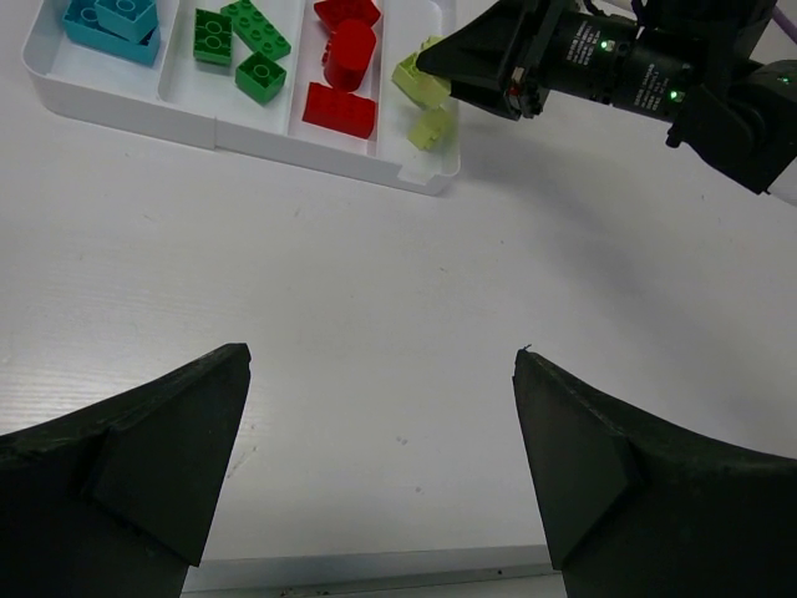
1. What does the red lego at x=339, y=111 measure lengthwise? Round it.
Best guess, 6 cm.
2. How broad is the red lego at x=339, y=111? Round it.
Looks like 3 cm.
3. In the actual world, the white tray at x=192, y=118 is how far from the green brick at x=212, y=25? Round it.
About 11 cm.
4. I need to know which is nearer the camera, the white tray at x=192, y=118 or the red lego at x=339, y=111.
Should be the white tray.
